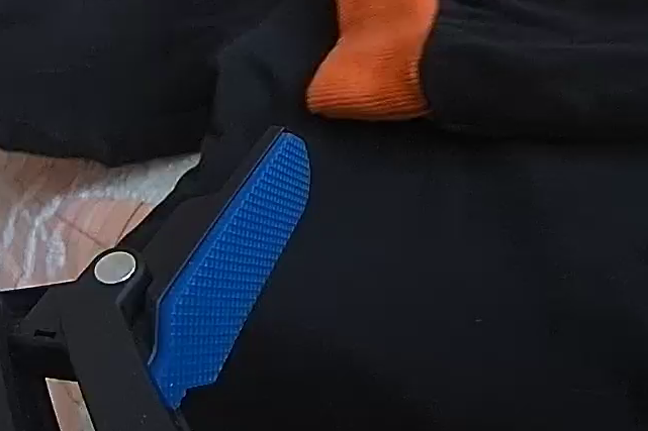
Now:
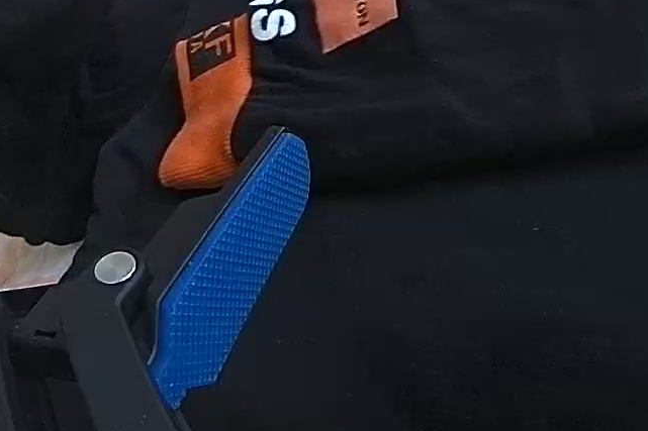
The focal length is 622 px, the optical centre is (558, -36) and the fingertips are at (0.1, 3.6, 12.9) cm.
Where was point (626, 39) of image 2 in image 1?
out of view
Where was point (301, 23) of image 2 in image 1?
out of view
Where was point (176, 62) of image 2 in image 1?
out of view
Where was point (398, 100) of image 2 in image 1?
[632, 45]
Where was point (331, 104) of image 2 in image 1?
[543, 40]
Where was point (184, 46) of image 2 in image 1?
out of view
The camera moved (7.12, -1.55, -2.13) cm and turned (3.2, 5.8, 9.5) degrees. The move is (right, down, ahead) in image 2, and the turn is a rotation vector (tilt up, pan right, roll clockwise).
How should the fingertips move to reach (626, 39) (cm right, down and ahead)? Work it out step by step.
Match in image 1: out of view, so can't triangulate
Depth ~ 22.0 cm
Right of the camera = (x - centre x) * depth / focal length = (626 - 558) * 22.0 / 622 = 2.4 cm
Down from the camera = (y - centre y) * depth / focal length = (39 - (-36)) * 22.0 / 622 = 2.7 cm
Offset = (right, down, depth) - fingertips = (2.4, 2.7, 22.0) - (0.1, 3.6, 12.9) = (2.3, -0.9, 9.1) cm
Would the fingertips close on that exact spot? no
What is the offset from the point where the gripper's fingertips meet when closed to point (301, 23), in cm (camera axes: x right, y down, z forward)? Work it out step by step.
Match in image 1: out of view, so can't triangulate
Depth ~ 27.3 cm
Right of the camera ~ -12.0 cm
Down from the camera ~ 2.8 cm
Offset = (right, down, depth) - fingertips = (-12.0, 2.8, 27.3) - (0.1, 3.6, 12.9) = (-12.1, -0.8, 14.4) cm
Would the fingertips close on that exact spot? no
